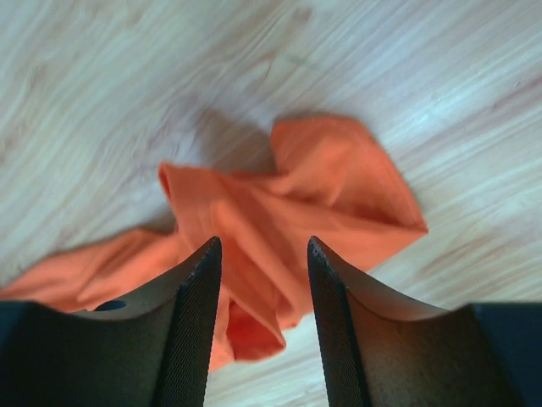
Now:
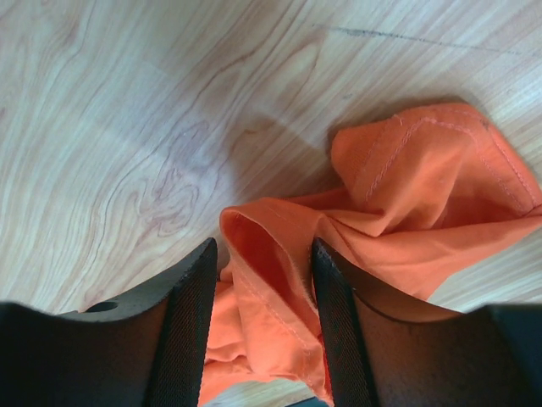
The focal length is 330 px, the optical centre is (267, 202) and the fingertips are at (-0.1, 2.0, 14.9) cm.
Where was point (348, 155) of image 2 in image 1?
[281, 139]
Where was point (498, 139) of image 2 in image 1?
[385, 159]
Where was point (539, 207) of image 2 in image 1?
[418, 224]
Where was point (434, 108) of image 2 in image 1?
[337, 119]
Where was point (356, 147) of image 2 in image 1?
[286, 134]
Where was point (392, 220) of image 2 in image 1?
[295, 186]
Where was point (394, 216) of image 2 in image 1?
[297, 184]
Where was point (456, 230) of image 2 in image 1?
[350, 218]
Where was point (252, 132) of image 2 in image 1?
[224, 111]
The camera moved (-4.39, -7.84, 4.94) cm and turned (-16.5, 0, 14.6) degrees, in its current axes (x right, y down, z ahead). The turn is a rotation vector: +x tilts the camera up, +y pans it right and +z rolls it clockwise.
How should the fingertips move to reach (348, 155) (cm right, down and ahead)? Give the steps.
Match in image 1: (281, 139)
Lens distortion: small
Corrected for the turn = (281, 139) rotated by (16.5, 0, -14.6) degrees = (251, 31)
Parallax in y = 31 - 155 = -124 px
Pixels from centre = 31 - 202 = -171 px
Depth = (focal length * move down - pixels from centre * move ahead) / parallax = (330 * (-7.84) - (-171) * 4.94) / (-124) = (-2587.2 - (-844.74)) / (-124) = -1742.46 / (-124) = 14.1 cm
Right of the camera = (x - centre x) * depth / focal length = (348 - 267) * 14.1 / 330 = 3.5 cm
Down from the camera = (y - centre y) * depth / focal length = (155 - 202) * 14.1 / 330 = -2.0 cm
Offset = (right, down, depth) - fingertips = (3.5, -2.0, 14.1) - (-0.1, 2.0, 14.9) = (3.6, -4.0, -0.8) cm
If I closed now, would that point be between the fingertips? no
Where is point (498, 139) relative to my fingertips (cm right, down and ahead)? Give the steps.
Match in image 1: (385, 159)
Lens distortion: small
Corrected for the turn = (385, 159) rotated by (16.5, 0, -14.6) degrees = (368, 24)
Parallax in x = 368 - 498 = -130 px
Pixels from centre = 368 - 267 = 101 px
Depth = (focal length * move right - pixels from centre * move ahead) / parallax = (330 * (-4.39) - 101 * 4.94) / (-130) = (-1448.7 - 498.94) / (-130) = -1947.64 / (-130) = 15.0 cm
Right of the camera ~ 10.7 cm
Down from the camera ~ -2.9 cm
Offset = (right, down, depth) - fingertips = (10.7, -2.9, 15.0) - (-0.1, 2.0, 14.9) = (10.8, -4.9, 0.1) cm
If I closed now, would that point be between the fingertips? no
